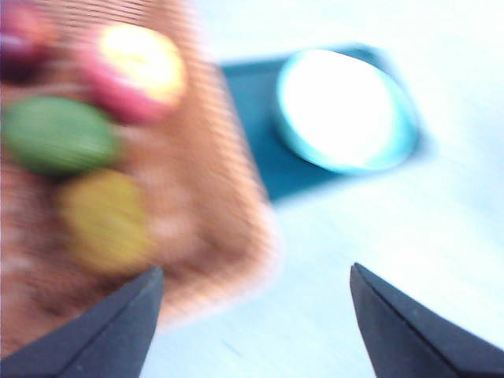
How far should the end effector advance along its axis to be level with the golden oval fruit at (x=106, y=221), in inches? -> 4 inches.
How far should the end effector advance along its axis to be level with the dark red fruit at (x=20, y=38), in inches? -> 6 inches.
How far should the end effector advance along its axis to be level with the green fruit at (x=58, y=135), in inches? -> 5 inches.
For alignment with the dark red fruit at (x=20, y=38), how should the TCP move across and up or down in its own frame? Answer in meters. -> Left: 0.17 meters, up: 0.08 meters.
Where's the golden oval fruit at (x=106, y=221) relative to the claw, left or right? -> Left.
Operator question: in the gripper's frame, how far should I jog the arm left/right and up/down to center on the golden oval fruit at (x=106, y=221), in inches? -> Left: 4 inches, down: 1 inch.
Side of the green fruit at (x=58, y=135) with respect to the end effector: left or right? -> Left.
